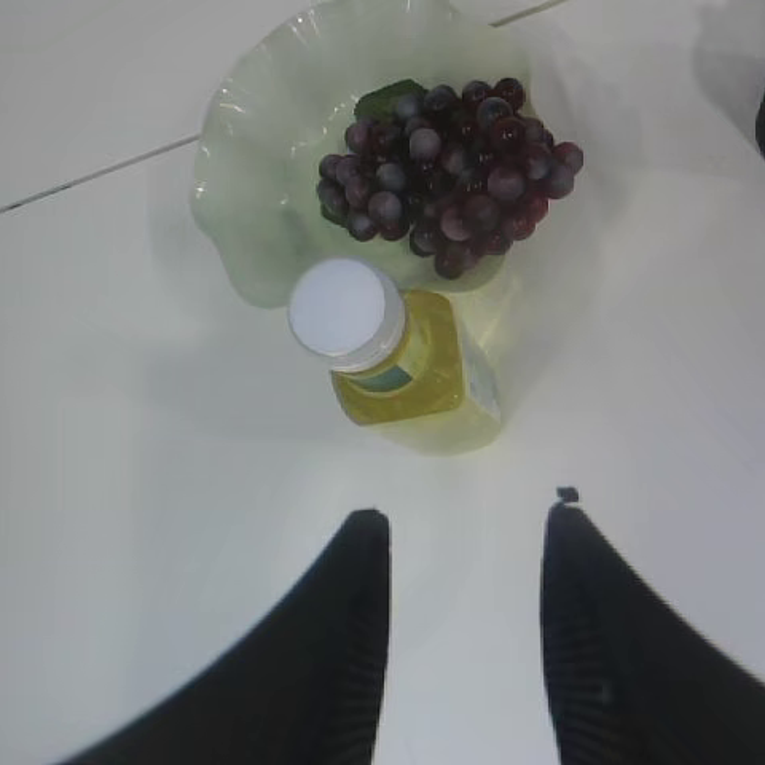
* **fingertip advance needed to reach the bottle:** 205 mm
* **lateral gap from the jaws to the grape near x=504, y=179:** 22 mm right
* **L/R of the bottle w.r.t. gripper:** Left
